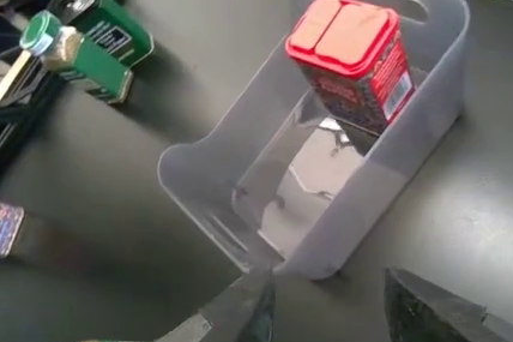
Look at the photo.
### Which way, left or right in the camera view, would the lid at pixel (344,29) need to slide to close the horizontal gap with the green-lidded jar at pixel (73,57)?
left

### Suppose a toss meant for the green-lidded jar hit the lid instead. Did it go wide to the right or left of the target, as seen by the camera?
right

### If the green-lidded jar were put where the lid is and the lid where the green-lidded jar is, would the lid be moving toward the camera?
no

